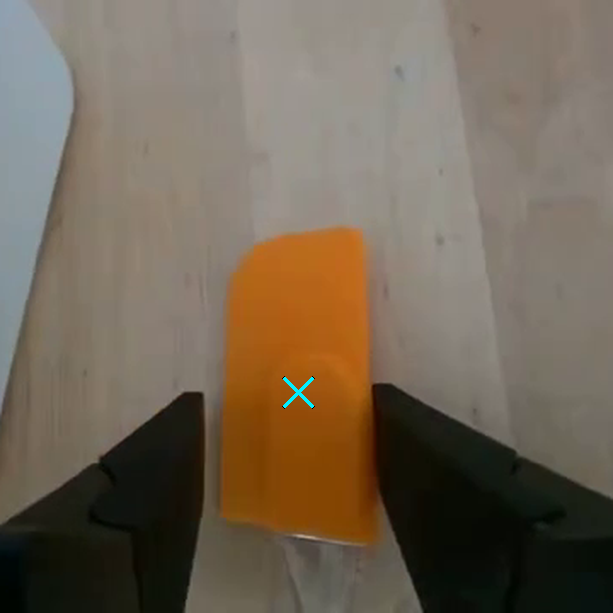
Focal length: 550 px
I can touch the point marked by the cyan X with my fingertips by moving 0 cm right, 1 cm up and 1 cm back.
